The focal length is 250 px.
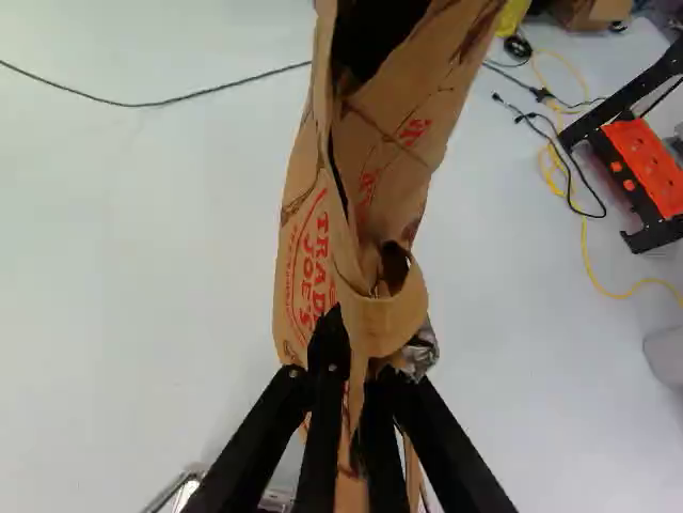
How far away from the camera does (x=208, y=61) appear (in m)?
1.16

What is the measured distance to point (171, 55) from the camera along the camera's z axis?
1.14 meters

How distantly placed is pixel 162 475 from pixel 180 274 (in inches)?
22.89

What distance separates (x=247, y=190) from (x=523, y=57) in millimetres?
1820

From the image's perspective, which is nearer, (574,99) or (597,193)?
(597,193)

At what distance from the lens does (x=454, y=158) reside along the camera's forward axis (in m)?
1.18

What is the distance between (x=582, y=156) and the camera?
1311 mm

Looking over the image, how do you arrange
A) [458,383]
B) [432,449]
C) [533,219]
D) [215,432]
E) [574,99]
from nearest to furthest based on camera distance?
[432,449]
[215,432]
[458,383]
[533,219]
[574,99]

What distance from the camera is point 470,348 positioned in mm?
912

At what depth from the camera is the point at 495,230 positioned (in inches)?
42.76

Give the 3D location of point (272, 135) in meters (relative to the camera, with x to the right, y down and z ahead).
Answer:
(-0.326, -0.559, 1.078)

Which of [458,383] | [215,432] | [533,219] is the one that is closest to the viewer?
[215,432]

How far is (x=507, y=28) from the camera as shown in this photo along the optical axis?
1486mm

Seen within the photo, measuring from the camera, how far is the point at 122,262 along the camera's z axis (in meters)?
0.85

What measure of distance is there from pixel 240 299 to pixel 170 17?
1.48 meters

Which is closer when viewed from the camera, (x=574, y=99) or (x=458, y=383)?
(x=458, y=383)

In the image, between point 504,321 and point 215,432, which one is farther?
point 504,321

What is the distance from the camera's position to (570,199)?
120.5cm

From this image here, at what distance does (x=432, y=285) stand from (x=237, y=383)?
73.9 cm

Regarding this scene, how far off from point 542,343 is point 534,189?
70.7 centimetres

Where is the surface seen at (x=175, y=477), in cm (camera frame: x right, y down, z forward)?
(-48.4, 58.2, 69.6)

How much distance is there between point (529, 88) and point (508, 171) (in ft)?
2.19

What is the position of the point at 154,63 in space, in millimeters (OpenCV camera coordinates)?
(-873, -912, 1113)
